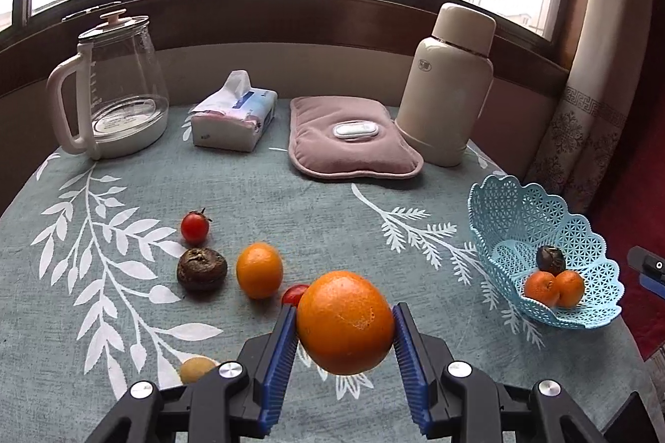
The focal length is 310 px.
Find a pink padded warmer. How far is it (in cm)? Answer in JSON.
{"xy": [321, 155], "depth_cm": 36.3}
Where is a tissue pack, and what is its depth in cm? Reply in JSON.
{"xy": [233, 119], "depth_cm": 35.7}
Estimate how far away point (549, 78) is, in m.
0.70
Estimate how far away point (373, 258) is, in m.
0.28
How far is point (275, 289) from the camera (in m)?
0.23
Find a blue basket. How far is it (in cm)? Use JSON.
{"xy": [512, 220], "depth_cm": 34.9}
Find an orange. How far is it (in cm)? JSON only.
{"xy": [346, 326], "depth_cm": 10.2}
